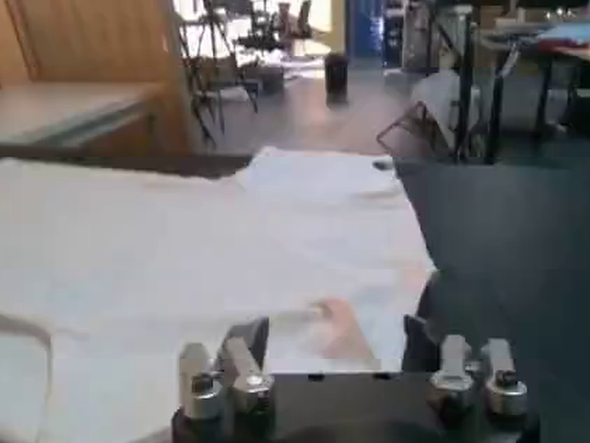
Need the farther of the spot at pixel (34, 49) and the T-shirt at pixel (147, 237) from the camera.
the spot at pixel (34, 49)
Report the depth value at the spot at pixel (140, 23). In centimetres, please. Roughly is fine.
approximately 140 centimetres
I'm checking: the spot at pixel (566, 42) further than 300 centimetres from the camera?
no
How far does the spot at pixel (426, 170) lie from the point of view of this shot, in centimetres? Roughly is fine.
approximately 53 centimetres
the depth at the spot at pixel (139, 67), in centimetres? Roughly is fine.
approximately 145 centimetres
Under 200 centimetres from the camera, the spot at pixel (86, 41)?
yes
